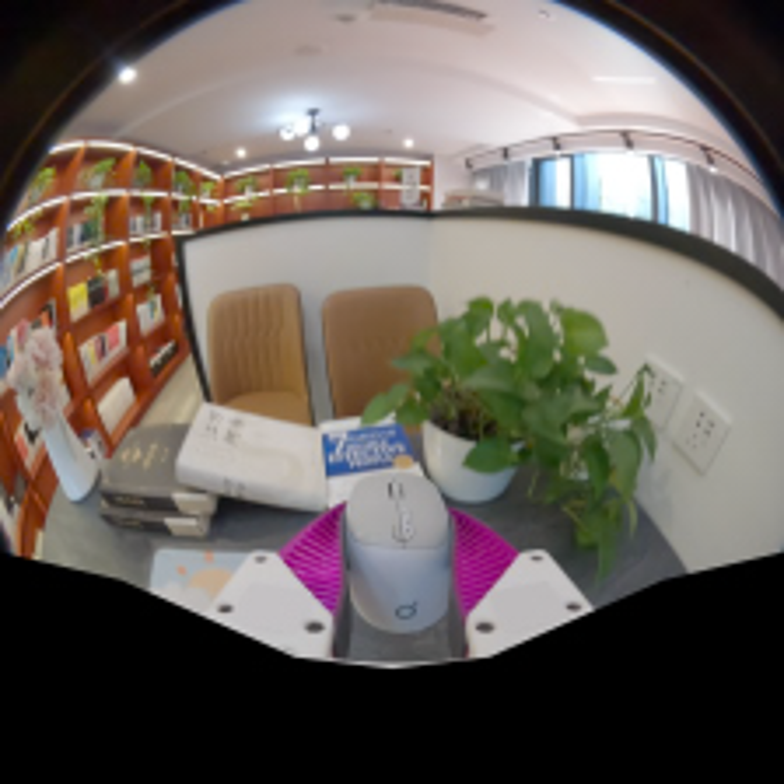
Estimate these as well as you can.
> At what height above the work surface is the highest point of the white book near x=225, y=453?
4.2 in.
